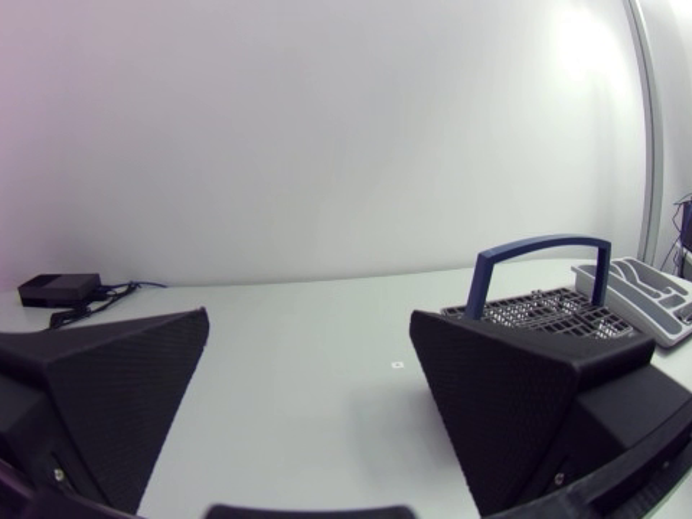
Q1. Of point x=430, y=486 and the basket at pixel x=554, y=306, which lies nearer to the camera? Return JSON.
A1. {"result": "point x=430, y=486"}

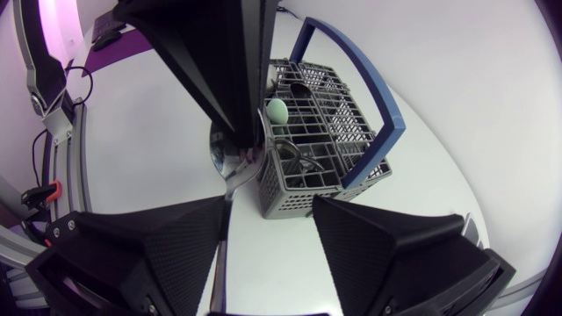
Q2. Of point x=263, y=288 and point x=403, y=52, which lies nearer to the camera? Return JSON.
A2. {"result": "point x=263, y=288"}

